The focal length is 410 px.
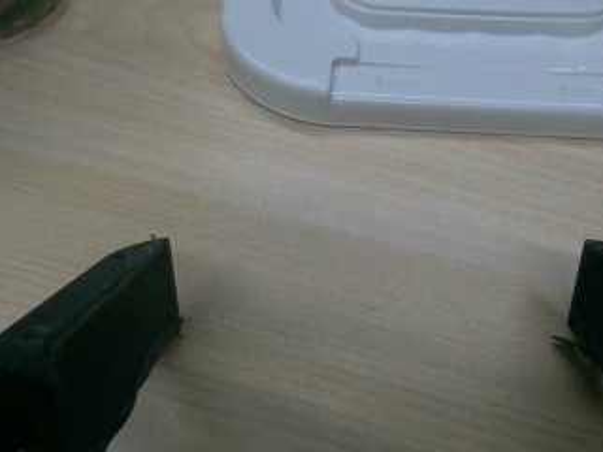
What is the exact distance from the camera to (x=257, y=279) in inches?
4.05

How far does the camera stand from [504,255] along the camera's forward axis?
0.329ft

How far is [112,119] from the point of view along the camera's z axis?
0.131 m

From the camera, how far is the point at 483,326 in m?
0.093

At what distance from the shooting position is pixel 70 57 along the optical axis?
145 mm

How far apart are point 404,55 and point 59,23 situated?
124 millimetres

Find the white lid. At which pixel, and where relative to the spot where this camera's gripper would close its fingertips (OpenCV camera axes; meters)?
(464,64), offset (0.032, -0.057, 0.012)

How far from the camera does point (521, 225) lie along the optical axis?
0.104m

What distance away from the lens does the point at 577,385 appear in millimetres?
85

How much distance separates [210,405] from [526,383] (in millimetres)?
70

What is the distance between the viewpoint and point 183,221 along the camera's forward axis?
112mm

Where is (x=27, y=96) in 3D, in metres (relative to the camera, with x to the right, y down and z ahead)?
(-0.087, -0.041, 0.138)

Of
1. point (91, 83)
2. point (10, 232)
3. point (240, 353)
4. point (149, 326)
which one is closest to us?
point (149, 326)

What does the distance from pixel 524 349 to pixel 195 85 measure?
0.398 feet

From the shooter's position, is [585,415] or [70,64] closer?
[585,415]

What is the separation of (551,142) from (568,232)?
1.18 inches

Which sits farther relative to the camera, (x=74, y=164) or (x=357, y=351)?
(x=74, y=164)

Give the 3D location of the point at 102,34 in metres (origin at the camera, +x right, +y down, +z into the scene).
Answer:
(-0.070, -0.067, 0.150)
